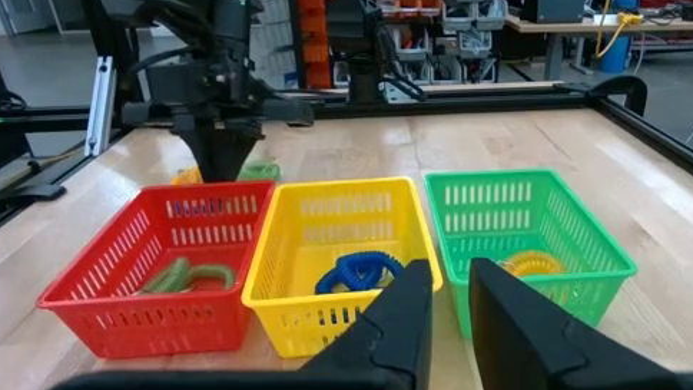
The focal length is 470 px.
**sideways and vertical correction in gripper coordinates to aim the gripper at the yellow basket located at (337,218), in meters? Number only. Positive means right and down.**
[-0.066, 0.094]

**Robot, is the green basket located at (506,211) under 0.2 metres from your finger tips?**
No

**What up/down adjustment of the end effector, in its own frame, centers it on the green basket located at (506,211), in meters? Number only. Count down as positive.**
0.093

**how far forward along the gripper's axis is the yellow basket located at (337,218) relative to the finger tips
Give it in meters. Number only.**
0.258

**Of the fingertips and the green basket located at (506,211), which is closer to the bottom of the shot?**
The fingertips

